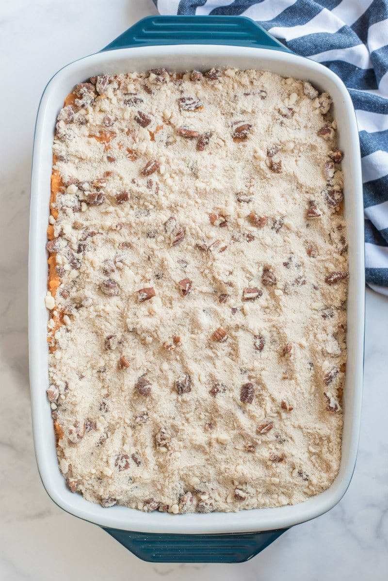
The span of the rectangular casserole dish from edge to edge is 0.23 metres.
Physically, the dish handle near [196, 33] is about 0.13 metres in length.
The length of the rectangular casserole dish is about 0.38 metres.
